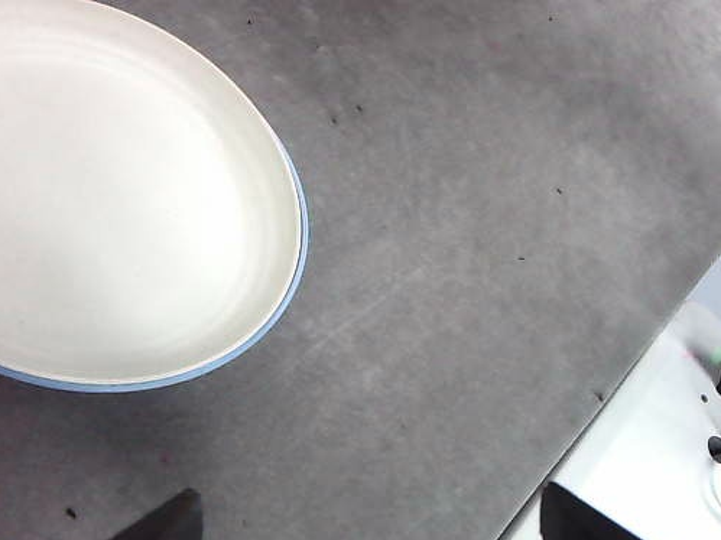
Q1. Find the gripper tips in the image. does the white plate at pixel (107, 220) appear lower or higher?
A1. In the image, the white plate at pixel (107, 220) appears higher than the gripper tips.

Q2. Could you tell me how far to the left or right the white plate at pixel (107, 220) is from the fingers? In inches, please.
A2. 5.0 in left, roughly.

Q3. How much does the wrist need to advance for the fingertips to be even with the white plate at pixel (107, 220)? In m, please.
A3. 0.207 m in the pointing direction.

